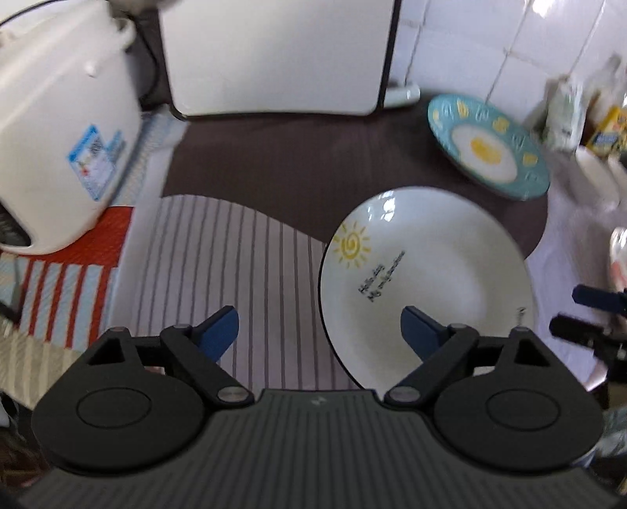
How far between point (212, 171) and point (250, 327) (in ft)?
0.519

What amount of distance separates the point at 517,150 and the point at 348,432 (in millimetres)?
439

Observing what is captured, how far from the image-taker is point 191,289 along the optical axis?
8.43 inches

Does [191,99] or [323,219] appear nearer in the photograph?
[323,219]

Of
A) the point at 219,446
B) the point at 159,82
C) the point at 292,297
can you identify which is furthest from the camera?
the point at 159,82

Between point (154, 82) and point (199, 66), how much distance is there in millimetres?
76

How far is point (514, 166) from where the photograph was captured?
31.7 cm

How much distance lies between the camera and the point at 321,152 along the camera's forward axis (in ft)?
0.955

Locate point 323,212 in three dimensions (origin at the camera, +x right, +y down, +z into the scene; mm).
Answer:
(5, -29, 256)

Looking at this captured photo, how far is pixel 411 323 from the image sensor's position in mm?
121

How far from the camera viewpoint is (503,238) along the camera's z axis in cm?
23.4

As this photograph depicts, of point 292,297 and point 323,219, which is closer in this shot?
point 292,297

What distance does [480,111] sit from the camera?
35.0cm

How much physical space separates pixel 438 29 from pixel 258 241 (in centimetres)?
33.6

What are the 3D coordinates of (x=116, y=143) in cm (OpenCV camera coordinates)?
(-19.4, -9.8, 22.1)

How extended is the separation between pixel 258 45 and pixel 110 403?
12.65 inches

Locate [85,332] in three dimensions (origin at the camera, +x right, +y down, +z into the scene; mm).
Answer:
(-201, 76, 186)

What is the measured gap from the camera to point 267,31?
0.239 metres

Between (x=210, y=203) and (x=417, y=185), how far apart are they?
0.202m

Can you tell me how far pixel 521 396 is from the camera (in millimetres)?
51

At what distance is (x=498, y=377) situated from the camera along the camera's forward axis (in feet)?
0.200

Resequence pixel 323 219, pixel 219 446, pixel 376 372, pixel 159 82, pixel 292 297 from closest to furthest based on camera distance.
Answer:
pixel 219 446 → pixel 376 372 → pixel 292 297 → pixel 323 219 → pixel 159 82

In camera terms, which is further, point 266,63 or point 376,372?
point 266,63
